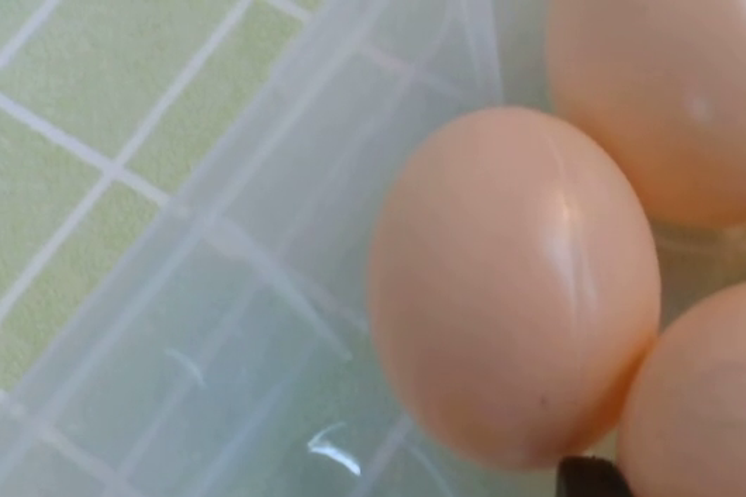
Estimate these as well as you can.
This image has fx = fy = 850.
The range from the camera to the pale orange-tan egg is 0.107 m.
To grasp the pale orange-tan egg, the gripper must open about 0.041 m.
